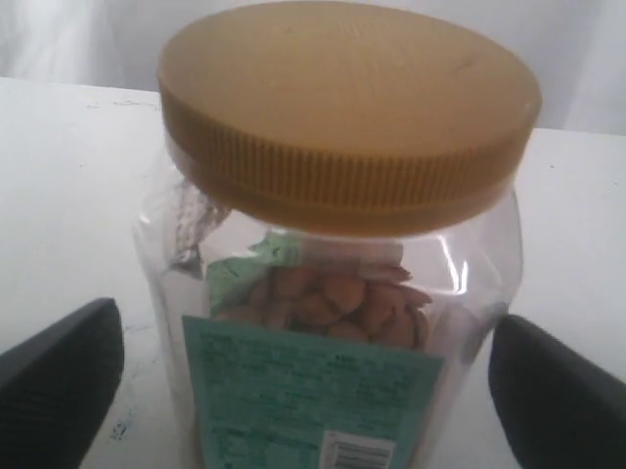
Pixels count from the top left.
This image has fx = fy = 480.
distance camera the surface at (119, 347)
The picture puts the surface at (119, 347) at a depth of 9.7 centimeters.
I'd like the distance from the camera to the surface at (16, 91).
From where the picture was taken, the surface at (16, 91) is about 44.8 centimeters away.
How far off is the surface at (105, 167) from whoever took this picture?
The depth at the surface at (105, 167) is 35.1 centimeters.
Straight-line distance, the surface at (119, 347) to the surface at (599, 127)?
The estimated distance from the surface at (599, 127) to the surface at (119, 347) is 52.4 centimeters.
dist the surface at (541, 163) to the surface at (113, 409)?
The distance of the surface at (541, 163) from the surface at (113, 409) is about 35.8 centimeters.
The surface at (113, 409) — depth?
The z-distance from the camera to the surface at (113, 409) is 9.6 centimeters.
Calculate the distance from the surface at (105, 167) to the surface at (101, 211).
The Euclidean distance from the surface at (105, 167) to the surface at (101, 211) measures 5.4 centimeters.
